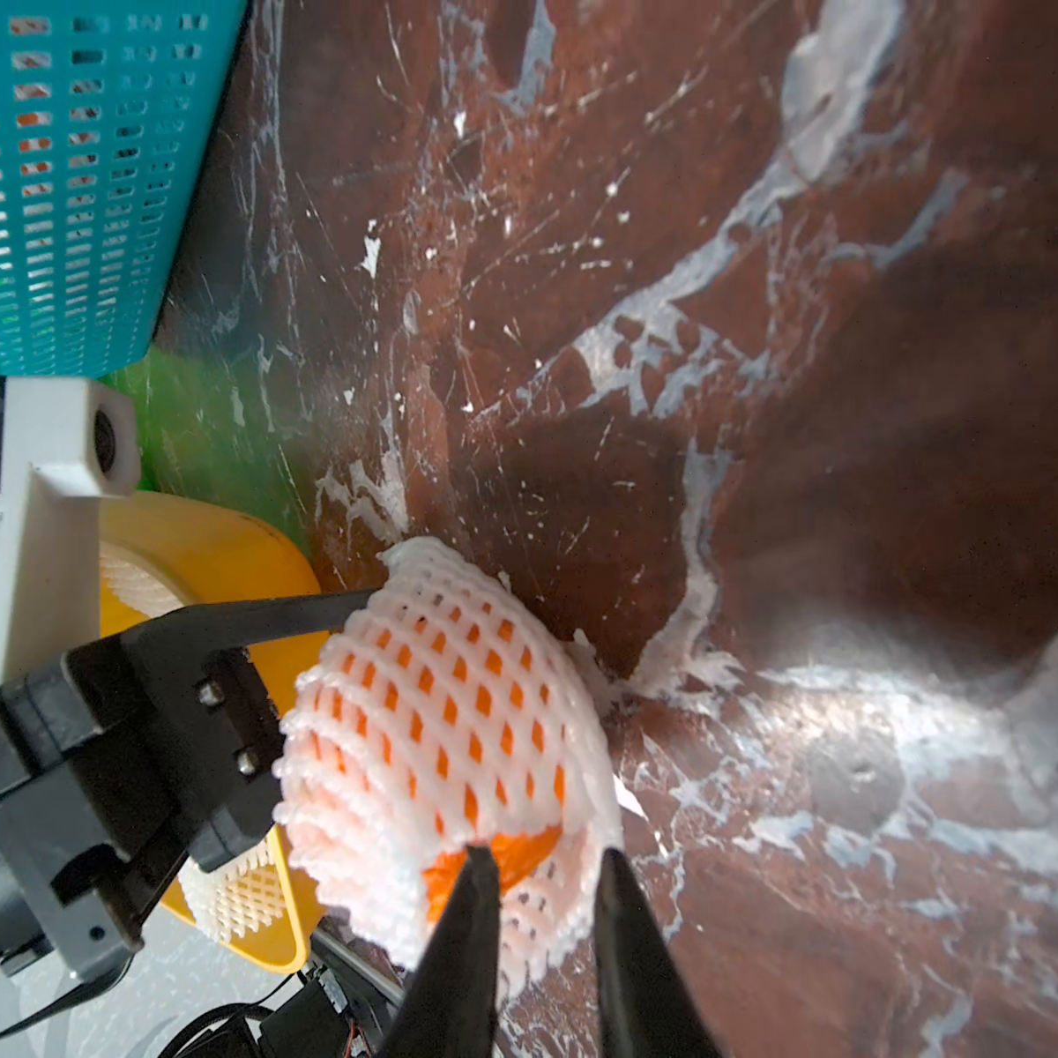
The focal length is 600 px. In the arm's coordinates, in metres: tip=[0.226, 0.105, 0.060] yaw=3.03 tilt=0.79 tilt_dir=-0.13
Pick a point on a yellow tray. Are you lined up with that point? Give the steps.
Yellow tray: at (204, 548)
Spot straight below the gripper: (725, 699)
Error right in the picture ≈ -0.198 m
Error up in the picture ≈ -0.021 m (measured in the arm's xy plane; from this camera angle, the point appears above the landing spot)
Picture right, in the arm's axes = (cos(yaw), sin(yaw)) = (cos(3.03), sin(3.03)) = (-0.994, 0.111)
Picture up, in the arm's axes = (-sin(yaw), cos(yaw)) = (-0.111, -0.994)
Move = error right · picture right + error up · picture up = -0.198 · (-0.994, 0.111) + (-0.021) · (-0.111, -0.994) = (0.199, -0.001) m
Goal = tip + move = (0.226, 0.105) + (0.199, -0.001) = (0.425, 0.104) m
Distance to move = √(0.199² + (-0.001)²) = 0.199 m
Lined up (within 0.02 m)? 0.199 ≥ 0.02, so no
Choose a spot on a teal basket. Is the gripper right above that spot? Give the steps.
Teal basket: at (4, 126)
Spot straight below the gripper: (725, 699)
Error right in the picture ≈ -0.198 m
Error up in the picture ≈ 0.110 m
Picture right, in the arm's axes = (cos(yaw), sin(yaw)) = (cos(3.03), sin(3.03)) = (-0.994, 0.111)
Picture up, in the arm's axes = (-sin(yaw), cos(yaw)) = (-0.111, -0.994)
Move = error right · picture right + error up · picture up = -0.198 · (-0.994, 0.111) + 0.110 · (-0.111, -0.994) = (0.185, -0.131) m
Goal = tip + move = (0.226, 0.105) + (0.185, -0.131) = (0.411, -0.026) m
Distance to move = √(0.185² + (-0.131)²) = 0.227 m
Lined up (within 0.02 m)? 0.227 ≥ 0.02, so no
